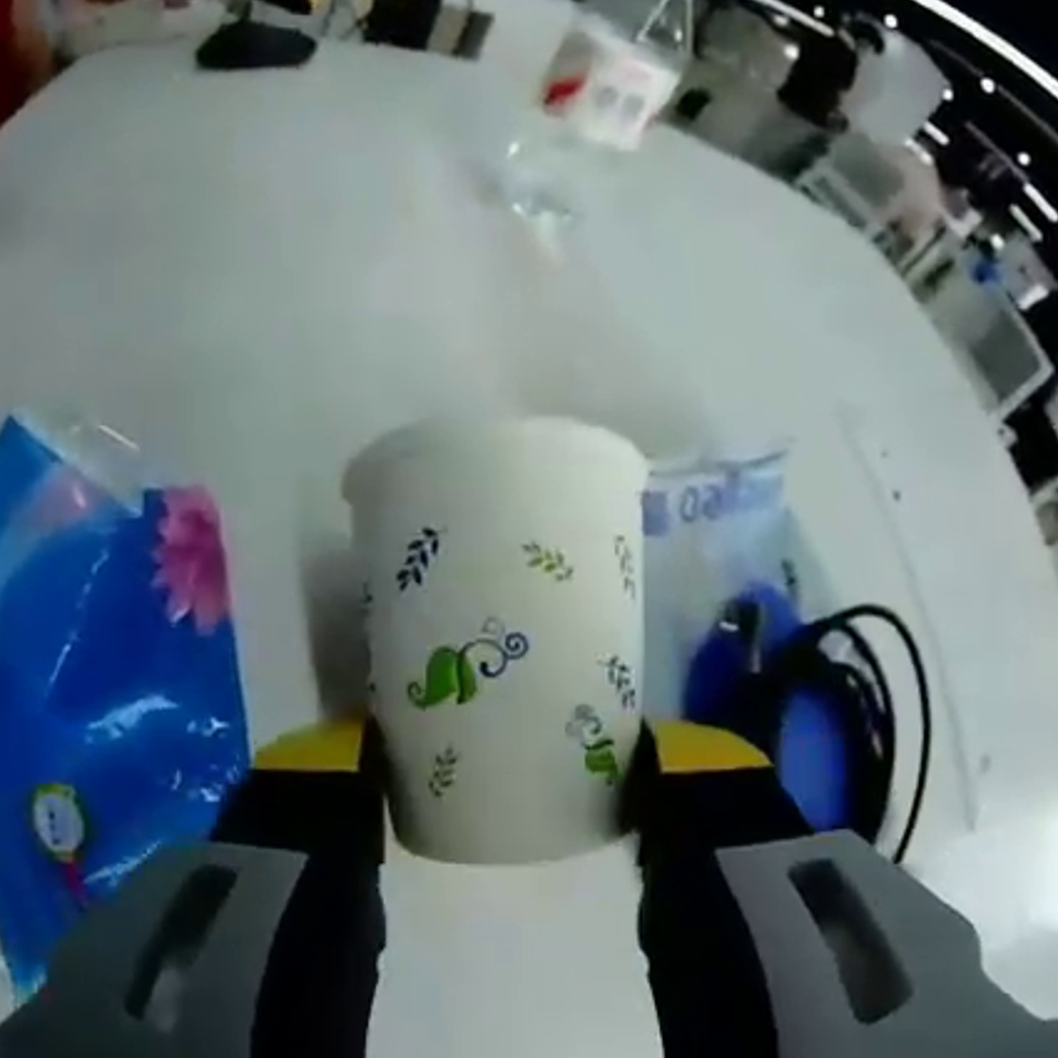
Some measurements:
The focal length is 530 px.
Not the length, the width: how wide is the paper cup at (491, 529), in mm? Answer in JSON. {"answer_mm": 51}
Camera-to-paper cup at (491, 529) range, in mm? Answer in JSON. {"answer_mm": 89}
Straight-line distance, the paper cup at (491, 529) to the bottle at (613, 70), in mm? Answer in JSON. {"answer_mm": 222}
